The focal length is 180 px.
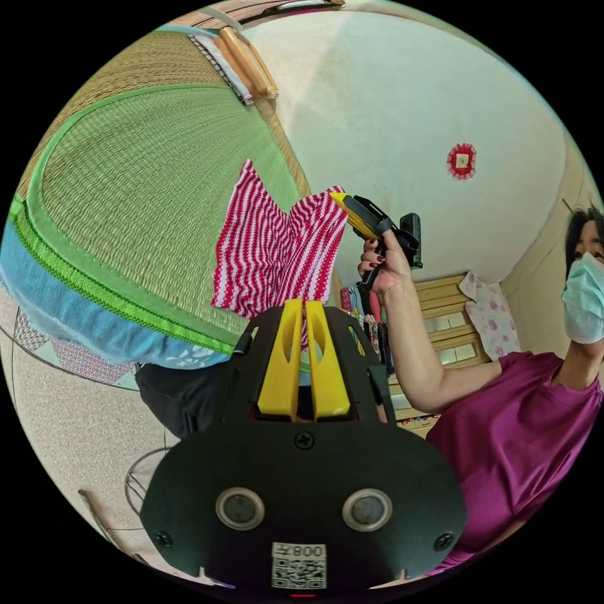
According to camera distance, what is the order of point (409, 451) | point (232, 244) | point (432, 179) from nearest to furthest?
point (409, 451), point (232, 244), point (432, 179)

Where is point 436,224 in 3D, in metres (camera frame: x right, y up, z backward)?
(1.351, 0.840, -1.410)

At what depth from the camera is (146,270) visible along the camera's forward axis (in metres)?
0.147

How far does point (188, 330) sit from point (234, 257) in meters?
0.160

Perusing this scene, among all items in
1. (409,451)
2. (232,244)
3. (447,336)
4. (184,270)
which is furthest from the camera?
(447,336)

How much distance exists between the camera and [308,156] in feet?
3.290

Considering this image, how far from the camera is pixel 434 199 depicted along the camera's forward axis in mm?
1166

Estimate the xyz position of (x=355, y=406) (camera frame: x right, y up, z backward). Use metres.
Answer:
(0.020, -0.039, -0.062)

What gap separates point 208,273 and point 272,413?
0.243 m

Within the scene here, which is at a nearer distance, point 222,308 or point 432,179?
point 222,308

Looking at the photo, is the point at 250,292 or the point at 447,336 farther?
the point at 447,336

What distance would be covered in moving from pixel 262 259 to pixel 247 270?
0.062m

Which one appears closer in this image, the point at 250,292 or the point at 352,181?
the point at 250,292

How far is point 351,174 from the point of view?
3.658ft

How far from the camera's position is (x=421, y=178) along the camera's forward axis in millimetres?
1028

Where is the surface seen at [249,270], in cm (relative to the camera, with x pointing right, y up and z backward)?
(-10.1, 7.0, -32.0)

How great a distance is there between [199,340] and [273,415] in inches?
7.64

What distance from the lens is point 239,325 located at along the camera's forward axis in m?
0.294

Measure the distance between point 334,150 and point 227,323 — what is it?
1.356 m

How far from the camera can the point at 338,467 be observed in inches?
1.58

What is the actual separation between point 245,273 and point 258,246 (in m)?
0.096

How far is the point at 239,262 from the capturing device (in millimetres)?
303

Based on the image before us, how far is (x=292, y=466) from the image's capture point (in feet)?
0.132
